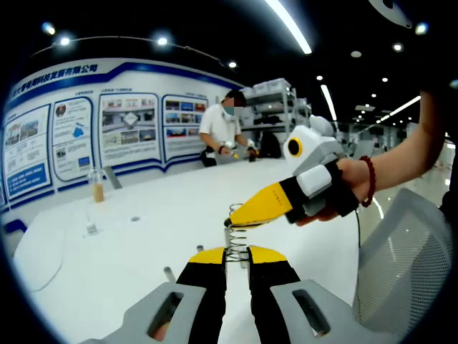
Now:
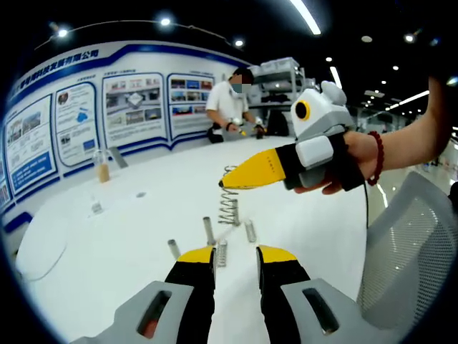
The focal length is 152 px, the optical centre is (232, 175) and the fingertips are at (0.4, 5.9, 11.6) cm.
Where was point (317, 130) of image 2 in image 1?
[312, 162]
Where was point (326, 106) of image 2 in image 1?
[317, 139]
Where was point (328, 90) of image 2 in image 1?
[317, 125]
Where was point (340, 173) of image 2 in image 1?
[336, 199]
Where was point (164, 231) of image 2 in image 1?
[160, 256]
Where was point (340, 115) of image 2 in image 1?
[331, 145]
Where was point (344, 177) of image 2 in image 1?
[339, 203]
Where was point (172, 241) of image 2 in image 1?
[167, 268]
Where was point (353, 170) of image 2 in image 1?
[348, 195]
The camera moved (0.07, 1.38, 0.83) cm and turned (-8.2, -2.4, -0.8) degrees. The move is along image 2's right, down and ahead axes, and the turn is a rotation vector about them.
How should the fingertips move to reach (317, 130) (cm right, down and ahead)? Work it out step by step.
Match in image 1: (312, 162)
Lens distortion: too large to triangulate
Estimated depth ≈ 15.6 cm
Right of the camera ≈ 10.1 cm
Down from the camera ≈ -5.4 cm
Offset = (right, down, depth) - fingertips = (10.1, -5.4, 15.6) - (0.4, 5.9, 11.6) = (9.7, -11.3, 4.0) cm
Between the fingers? no
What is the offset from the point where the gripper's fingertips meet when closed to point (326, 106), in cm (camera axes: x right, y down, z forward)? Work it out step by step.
Match in image 1: (317, 139)
Lens distortion: too large to triangulate
Estimated depth ≈ 13.3 cm
Right of the camera ≈ 10.4 cm
Down from the camera ≈ -7.7 cm
Offset = (right, down, depth) - fingertips = (10.4, -7.7, 13.3) - (0.4, 5.9, 11.6) = (10.0, -13.6, 1.7) cm
Between the fingers? no
